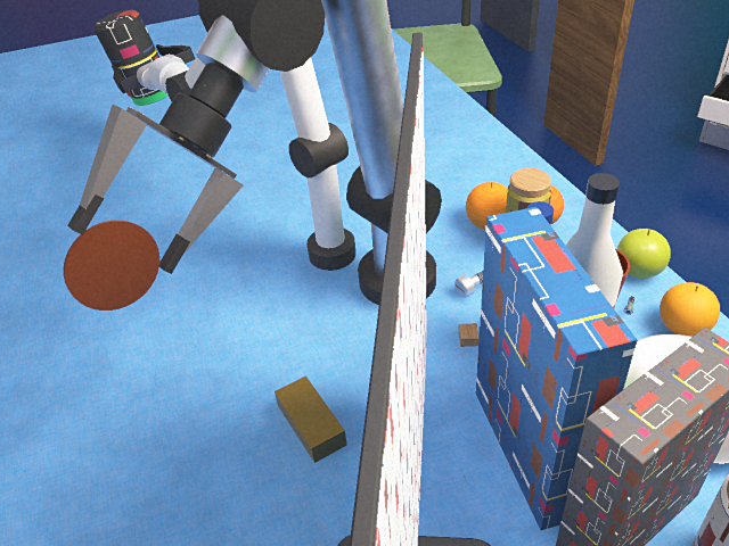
Need depth of point column 369, row 180 from the camera. Report lengths in mm. Digits only. 863
The box at column 543, row 355 vs the block at column 468, row 334: is the first one farther from the camera? (Y/N) N
Work out how far point column 480, row 192 is from the camera's viewpoint. Report lengths in mm. Digits only. 1062
am i right that point column 295, row 14 is further from camera than point column 272, row 399
(Y/N) N
How far is point column 215, row 480 from where the picture was taken in mm? Digits only. 791
